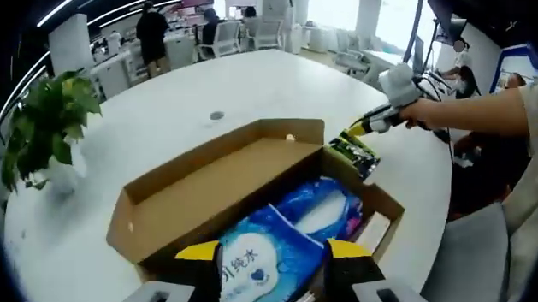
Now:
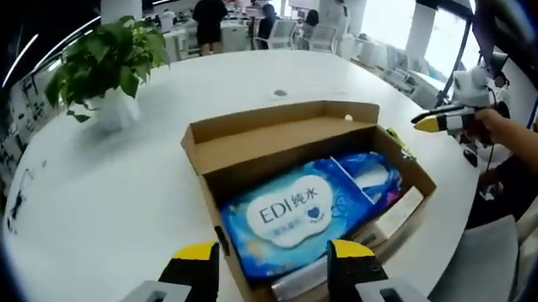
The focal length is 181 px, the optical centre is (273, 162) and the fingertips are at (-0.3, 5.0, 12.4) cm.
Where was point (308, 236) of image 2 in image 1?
[258, 298]
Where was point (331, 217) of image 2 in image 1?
[278, 276]
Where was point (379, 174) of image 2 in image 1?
[332, 205]
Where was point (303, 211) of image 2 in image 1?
[246, 275]
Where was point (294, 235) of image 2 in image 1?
[243, 299]
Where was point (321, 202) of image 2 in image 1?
[263, 262]
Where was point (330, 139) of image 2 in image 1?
[268, 183]
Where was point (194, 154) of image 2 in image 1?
[130, 231]
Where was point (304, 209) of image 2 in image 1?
[247, 273]
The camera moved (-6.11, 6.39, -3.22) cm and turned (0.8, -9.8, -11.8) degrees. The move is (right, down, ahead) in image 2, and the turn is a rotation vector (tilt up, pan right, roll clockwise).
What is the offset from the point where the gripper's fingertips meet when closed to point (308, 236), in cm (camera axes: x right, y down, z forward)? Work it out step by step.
Match in image 1: (258, 298)
Lens distortion: too large to triangulate
Depth ≈ 19.2 cm
Right of the camera ≈ 4.0 cm
Down from the camera ≈ 8.4 cm
From the fingertips = (right, down, depth) − fingertips = (4.0, 8.4, 19.2) − (-0.3, 5.0, 12.4) = (4.3, 3.4, 6.8) cm
Between the fingers? no
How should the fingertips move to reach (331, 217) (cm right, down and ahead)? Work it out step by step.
Match in image 1: (278, 276)
Lens distortion: too large to triangulate
Depth ≈ 20.3 cm
Right of the camera ≈ 6.9 cm
Down from the camera ≈ 6.6 cm
From the fingertips = (right, down, depth) − fingertips = (6.9, 6.6, 20.3) − (-0.3, 5.0, 12.4) = (7.2, 1.6, 7.9) cm
Between the fingers? no
